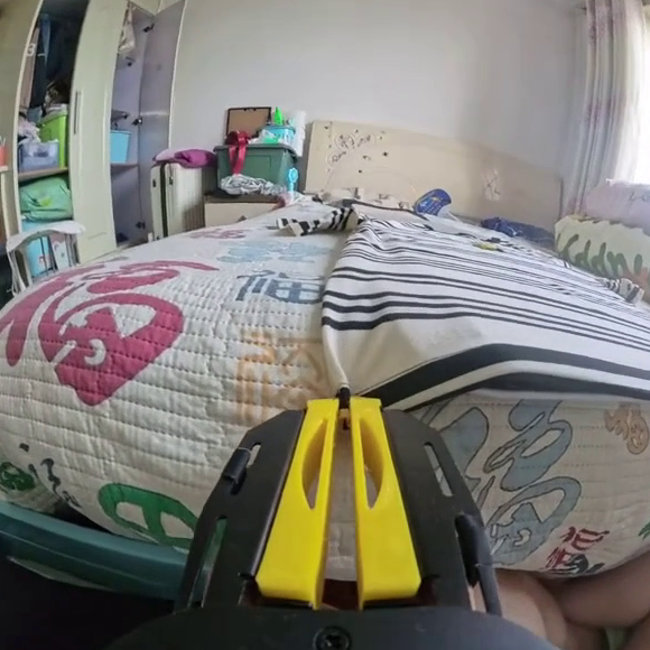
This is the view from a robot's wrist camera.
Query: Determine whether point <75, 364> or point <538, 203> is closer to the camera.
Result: point <75, 364>
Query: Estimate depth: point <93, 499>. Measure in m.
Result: 0.26
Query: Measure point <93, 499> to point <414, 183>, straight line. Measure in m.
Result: 3.29
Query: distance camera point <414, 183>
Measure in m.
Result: 2.92
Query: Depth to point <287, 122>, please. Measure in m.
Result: 2.71
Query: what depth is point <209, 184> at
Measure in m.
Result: 2.86
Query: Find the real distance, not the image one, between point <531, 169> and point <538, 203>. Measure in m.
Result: 0.37
